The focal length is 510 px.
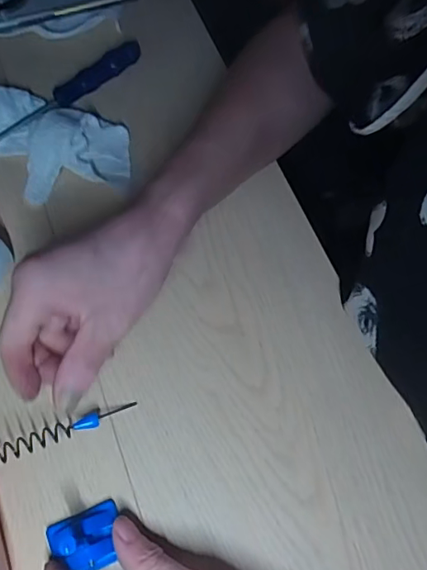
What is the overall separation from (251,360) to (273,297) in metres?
0.053

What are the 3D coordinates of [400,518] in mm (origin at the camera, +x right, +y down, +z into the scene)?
(119, 148, 320)

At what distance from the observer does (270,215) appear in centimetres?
40.6

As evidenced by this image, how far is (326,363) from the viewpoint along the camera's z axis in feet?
1.185

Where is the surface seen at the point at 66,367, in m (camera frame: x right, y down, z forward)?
(-0.086, 0.048, 0.292)

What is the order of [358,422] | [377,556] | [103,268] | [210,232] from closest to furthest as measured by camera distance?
[103,268] < [377,556] < [358,422] < [210,232]

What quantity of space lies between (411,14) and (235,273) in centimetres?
19.4

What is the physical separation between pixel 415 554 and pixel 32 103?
44.5cm

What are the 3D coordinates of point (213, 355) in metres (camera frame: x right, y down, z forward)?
(0.000, 0.051, 0.365)

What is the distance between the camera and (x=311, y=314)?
0.379 m

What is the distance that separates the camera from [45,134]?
1.374 ft

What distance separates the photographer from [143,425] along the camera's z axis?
1.109 feet

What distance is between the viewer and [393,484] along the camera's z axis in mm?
328

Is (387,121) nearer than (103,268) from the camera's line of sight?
No

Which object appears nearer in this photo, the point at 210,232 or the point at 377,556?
the point at 377,556

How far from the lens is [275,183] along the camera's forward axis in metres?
0.410

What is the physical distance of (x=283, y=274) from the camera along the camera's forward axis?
0.394 meters

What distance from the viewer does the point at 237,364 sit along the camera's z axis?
36.2 cm

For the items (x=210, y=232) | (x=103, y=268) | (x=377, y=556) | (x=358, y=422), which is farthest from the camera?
(x=210, y=232)

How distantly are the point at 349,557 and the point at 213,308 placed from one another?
7.33 inches

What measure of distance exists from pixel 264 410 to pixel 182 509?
0.085m

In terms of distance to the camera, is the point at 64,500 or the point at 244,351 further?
the point at 244,351

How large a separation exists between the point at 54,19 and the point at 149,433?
1.277 ft
